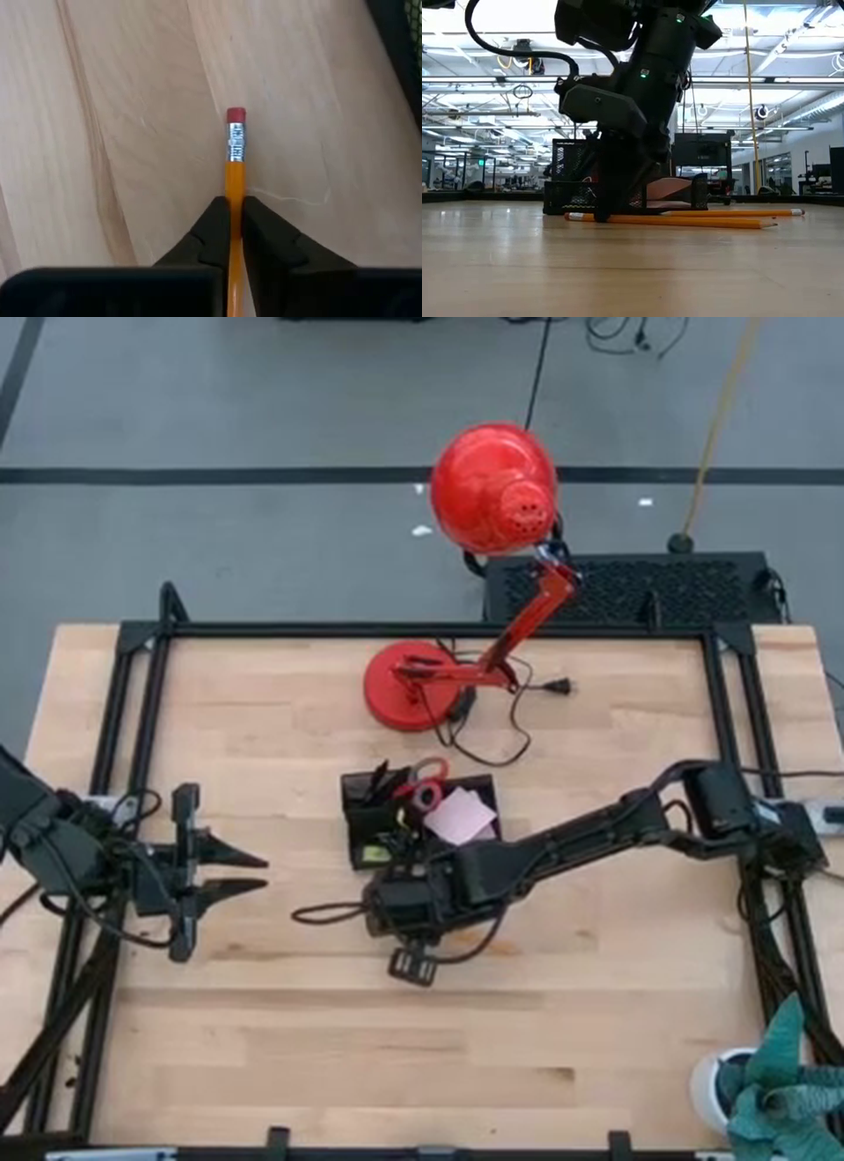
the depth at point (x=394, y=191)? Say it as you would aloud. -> seventy-seven millimetres
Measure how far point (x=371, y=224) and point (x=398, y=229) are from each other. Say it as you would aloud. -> eight millimetres
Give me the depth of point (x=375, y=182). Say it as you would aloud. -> seventy-six millimetres
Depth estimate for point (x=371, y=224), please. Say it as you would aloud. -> seventy-seven millimetres
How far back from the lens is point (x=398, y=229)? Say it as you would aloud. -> seventy-eight millimetres
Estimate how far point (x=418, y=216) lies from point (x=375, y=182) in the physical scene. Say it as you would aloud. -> fifteen millimetres
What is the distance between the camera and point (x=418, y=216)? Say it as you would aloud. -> seventy-seven millimetres
